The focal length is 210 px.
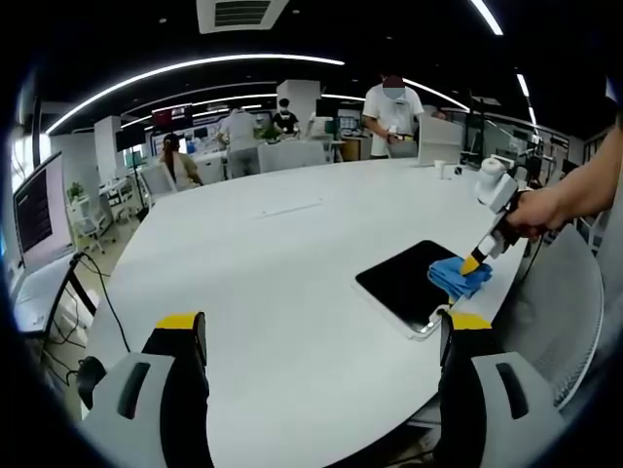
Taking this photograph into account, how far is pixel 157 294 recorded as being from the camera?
31.8 centimetres

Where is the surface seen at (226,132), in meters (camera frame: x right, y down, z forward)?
(-1.201, -1.254, 2.212)

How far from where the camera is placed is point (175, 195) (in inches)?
40.09

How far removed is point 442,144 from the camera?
1346 millimetres

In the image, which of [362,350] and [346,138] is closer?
[362,350]

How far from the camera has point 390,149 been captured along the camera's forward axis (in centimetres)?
173.9

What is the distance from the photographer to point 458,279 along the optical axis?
0.302m

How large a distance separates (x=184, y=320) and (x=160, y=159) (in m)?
2.124

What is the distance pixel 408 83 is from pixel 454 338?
5.994 metres

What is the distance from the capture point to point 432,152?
52.00 inches

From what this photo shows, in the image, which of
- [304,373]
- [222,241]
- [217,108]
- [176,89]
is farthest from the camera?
[217,108]

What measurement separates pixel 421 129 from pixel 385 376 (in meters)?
1.451

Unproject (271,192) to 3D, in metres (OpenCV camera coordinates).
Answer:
(-0.215, -0.166, 0.868)

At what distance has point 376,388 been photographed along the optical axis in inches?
7.29

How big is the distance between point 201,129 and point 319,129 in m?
3.447

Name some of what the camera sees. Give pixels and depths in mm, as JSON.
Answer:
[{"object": "big white table", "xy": [264, 264], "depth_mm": 416}]

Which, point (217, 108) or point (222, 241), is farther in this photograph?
point (217, 108)

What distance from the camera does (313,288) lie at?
35.4 centimetres
